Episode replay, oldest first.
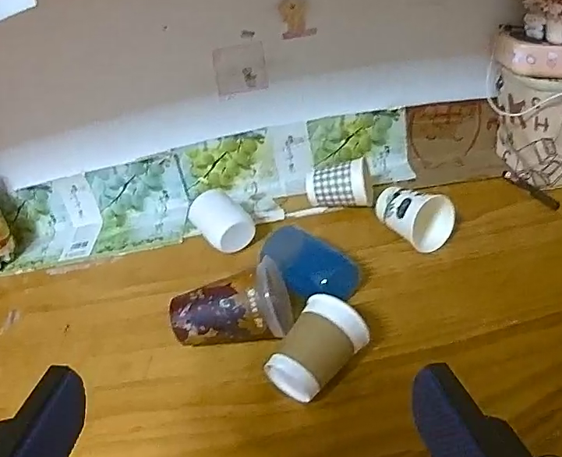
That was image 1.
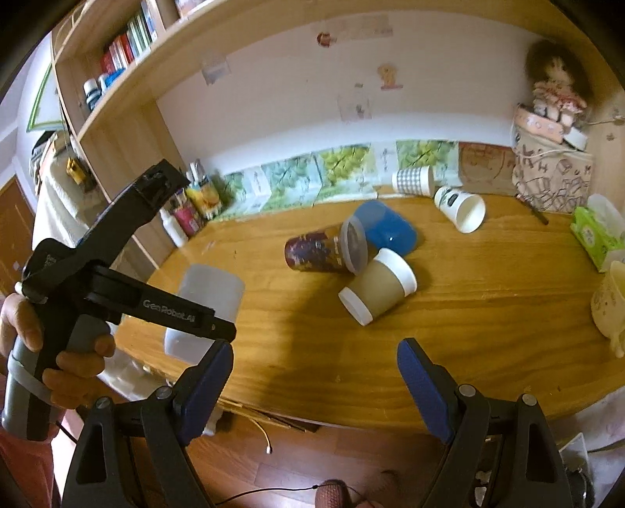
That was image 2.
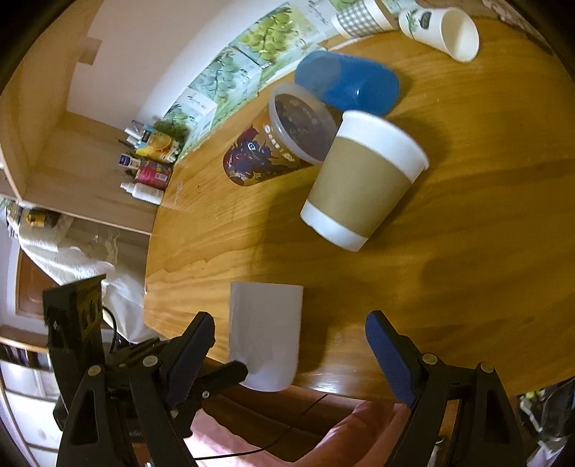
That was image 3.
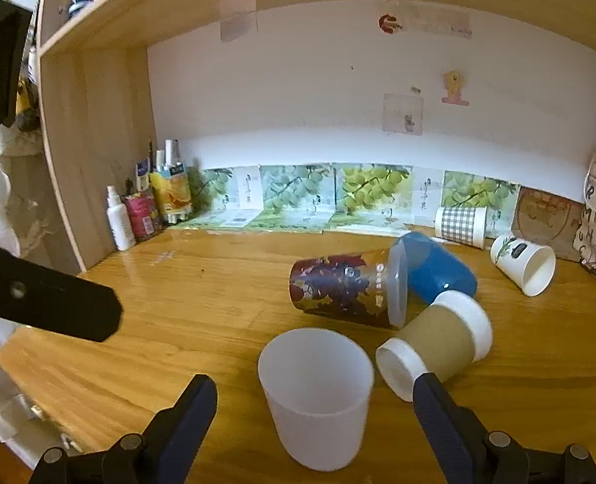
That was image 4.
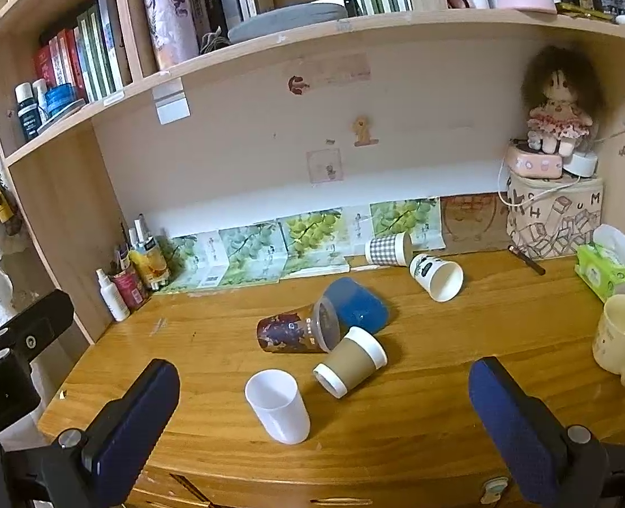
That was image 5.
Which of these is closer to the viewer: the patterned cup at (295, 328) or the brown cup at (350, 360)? brown cup
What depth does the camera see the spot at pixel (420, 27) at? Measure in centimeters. 54.9
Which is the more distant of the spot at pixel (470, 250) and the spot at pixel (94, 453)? spot at pixel (470, 250)
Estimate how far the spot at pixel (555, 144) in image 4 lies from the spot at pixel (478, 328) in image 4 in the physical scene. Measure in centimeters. 47.7
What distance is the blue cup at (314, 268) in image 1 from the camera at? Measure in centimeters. 51.7
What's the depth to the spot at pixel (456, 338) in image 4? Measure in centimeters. 20.0
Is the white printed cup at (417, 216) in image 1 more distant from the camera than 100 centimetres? No.
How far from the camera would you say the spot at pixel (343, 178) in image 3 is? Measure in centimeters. 12.7
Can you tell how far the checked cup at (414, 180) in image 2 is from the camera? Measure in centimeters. 44.0
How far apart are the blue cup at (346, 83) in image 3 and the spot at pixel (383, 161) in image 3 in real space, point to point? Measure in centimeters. 11.0
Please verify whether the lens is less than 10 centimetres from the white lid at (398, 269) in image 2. No.
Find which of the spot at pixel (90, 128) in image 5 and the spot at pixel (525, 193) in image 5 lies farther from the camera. spot at pixel (90, 128) in image 5
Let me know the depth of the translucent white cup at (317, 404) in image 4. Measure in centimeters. 13.2
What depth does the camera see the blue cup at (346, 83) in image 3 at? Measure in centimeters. 15.3
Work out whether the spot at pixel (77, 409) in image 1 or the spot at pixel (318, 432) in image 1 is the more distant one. spot at pixel (318, 432) in image 1
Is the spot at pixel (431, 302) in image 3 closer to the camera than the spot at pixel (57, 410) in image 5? Yes.
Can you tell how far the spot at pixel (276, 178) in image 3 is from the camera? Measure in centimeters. 24.9
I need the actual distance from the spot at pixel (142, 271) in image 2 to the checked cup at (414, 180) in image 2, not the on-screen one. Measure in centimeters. 78.5
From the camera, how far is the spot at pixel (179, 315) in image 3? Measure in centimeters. 34.7
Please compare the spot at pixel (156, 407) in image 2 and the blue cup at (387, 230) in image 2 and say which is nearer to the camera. spot at pixel (156, 407) in image 2
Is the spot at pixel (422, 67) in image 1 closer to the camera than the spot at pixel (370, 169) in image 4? No.
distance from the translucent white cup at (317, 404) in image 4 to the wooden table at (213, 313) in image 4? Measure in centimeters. 23.9
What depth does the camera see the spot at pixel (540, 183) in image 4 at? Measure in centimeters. 44.3
